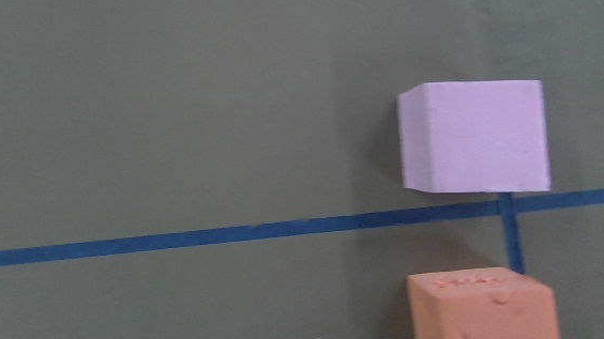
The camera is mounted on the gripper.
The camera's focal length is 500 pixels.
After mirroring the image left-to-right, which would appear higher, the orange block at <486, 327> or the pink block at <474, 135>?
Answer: The pink block
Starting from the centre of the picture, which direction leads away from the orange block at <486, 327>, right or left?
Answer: Left
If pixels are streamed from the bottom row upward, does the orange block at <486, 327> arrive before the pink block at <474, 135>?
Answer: Yes
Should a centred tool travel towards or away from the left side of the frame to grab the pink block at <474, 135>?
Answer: Away from
